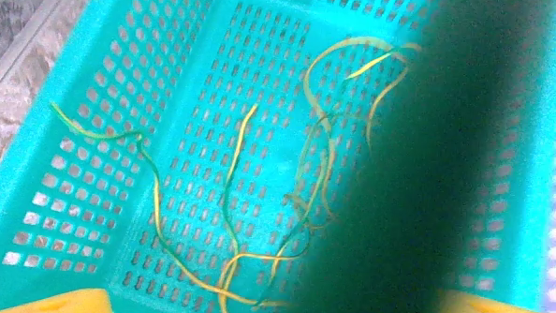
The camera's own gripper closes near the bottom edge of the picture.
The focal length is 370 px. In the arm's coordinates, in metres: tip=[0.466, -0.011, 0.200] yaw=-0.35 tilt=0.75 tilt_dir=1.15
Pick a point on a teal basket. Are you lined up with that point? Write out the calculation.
Teal basket: pixel (191, 35)
Where the gripper would land if it went straight down: (250, 295)
Gap right in the image ~ -0.050 m
Gap up in the image ~ 0.199 m
Image right, in the arm's axes = (cos(yaw), sin(yaw)) = (cos(-0.35), sin(-0.35)) = (0.939, -0.343)
Image up, in the arm's axes = (-sin(yaw), cos(yaw)) = (0.343, 0.939)
Move = gap right * image right + gap up * image up = -0.050 * (0.939, -0.343) + 0.199 * (0.343, 0.939) = (0.021, 0.204) m
New position = tip + move = (0.466, -0.011) + (0.021, 0.204) = (0.487, 0.193) m
Length of the move = sqrt(0.021**2 + 0.204**2) = 0.205 m
Lined up (within 0.02 m)? 0.205 >= 0.02, so no
